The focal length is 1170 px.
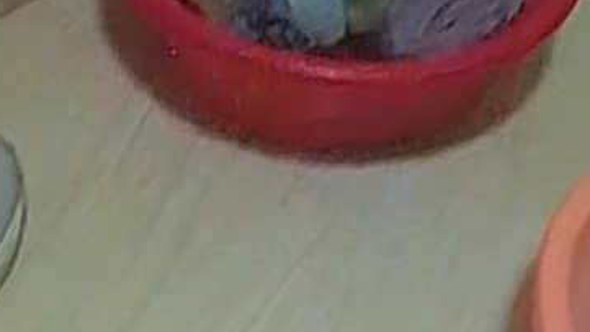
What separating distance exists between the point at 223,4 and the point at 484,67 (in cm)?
20.7

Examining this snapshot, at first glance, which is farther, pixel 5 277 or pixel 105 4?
pixel 105 4

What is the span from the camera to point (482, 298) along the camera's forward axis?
80.4 centimetres

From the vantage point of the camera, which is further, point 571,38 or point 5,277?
point 571,38

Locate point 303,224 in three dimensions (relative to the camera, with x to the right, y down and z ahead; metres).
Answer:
(0.006, 0.043, 0.849)

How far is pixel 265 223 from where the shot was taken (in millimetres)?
853

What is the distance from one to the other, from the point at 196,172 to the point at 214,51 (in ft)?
0.326

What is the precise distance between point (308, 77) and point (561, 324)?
24.6cm

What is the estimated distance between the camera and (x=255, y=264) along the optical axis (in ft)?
2.736

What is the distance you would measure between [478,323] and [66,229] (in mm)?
298

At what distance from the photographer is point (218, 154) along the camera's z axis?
89.5 centimetres

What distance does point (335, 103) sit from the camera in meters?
0.846

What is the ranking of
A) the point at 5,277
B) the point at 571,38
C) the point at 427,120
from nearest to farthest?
the point at 5,277, the point at 427,120, the point at 571,38

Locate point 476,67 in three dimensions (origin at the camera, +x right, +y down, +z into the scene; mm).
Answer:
(130, -70, 836)

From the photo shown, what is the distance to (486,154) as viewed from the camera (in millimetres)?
885

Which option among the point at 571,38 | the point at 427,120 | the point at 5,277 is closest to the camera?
the point at 5,277

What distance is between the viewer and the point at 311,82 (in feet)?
2.671

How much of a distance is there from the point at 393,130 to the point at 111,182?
0.709 ft

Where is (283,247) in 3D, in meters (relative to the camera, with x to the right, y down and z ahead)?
(-0.008, 0.058, 0.838)

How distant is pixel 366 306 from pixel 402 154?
0.506 ft

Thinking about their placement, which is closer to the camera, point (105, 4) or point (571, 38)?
point (105, 4)

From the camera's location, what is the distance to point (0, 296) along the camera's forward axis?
0.800m
